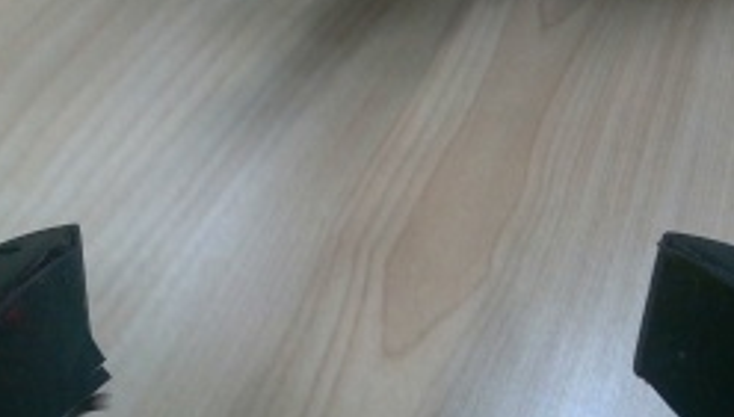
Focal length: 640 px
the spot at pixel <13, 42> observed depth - 18 centimetres.
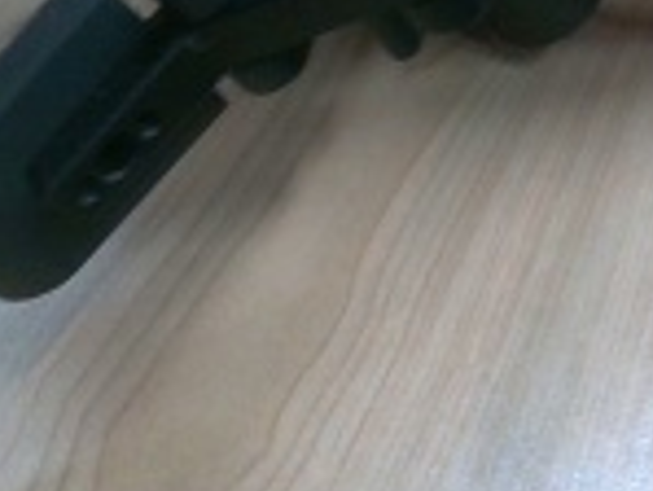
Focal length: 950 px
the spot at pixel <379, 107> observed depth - 20 centimetres.
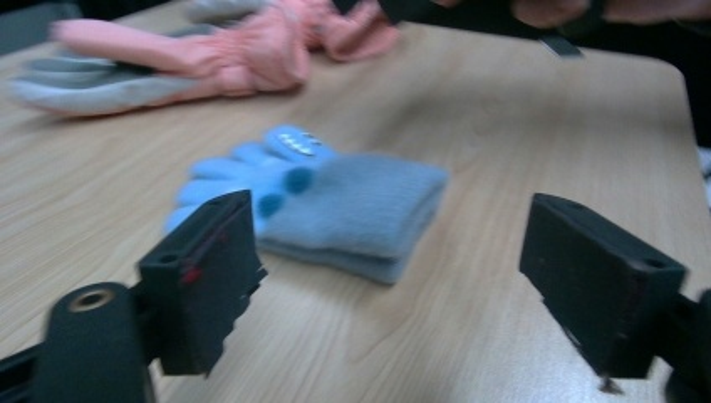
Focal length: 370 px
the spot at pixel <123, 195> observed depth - 21 centimetres.
